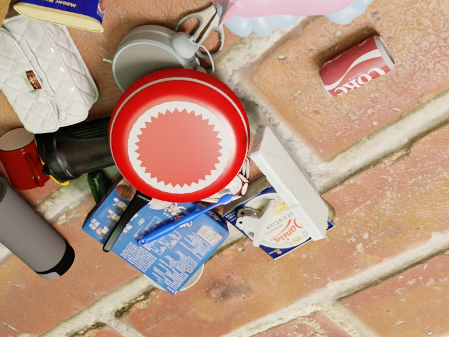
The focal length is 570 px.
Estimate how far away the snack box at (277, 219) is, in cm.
100.1
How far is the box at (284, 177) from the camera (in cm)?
88.0
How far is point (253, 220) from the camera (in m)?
0.943
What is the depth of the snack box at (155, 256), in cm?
98.7
